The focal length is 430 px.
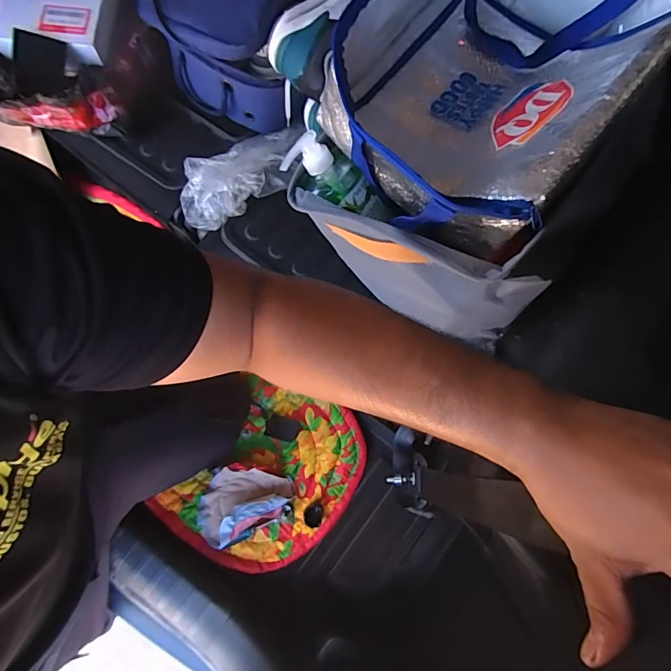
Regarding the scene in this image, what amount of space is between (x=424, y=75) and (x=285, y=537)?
750mm

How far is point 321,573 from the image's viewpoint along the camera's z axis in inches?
29.00

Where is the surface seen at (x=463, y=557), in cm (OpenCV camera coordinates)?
(21.0, 36.4, 71.1)

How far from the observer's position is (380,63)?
57.1cm

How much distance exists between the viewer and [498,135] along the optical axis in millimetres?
488

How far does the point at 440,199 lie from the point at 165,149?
20.99 inches

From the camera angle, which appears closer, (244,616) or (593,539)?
(593,539)

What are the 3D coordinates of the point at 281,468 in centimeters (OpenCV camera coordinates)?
(-9.8, 24.1, 78.4)

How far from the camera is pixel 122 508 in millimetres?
648

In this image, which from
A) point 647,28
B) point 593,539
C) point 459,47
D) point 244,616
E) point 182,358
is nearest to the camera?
point 593,539

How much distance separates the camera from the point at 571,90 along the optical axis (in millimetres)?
469

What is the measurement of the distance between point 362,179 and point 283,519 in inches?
22.94

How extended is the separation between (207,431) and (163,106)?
53.7 cm

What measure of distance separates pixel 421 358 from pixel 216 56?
0.584 m

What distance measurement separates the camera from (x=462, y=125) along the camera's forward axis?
0.521 meters

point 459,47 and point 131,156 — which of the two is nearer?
point 459,47

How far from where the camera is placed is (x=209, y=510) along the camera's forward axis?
0.758m

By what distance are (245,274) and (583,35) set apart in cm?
53.2

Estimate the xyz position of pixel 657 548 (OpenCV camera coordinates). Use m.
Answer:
(0.141, 0.093, 0.189)

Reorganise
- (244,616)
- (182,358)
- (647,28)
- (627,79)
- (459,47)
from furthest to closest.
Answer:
(244,616) → (459,47) → (647,28) → (627,79) → (182,358)

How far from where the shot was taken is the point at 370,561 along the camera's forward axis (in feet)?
2.438

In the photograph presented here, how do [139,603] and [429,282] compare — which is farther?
[139,603]

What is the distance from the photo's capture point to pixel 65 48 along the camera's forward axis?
0.675 m
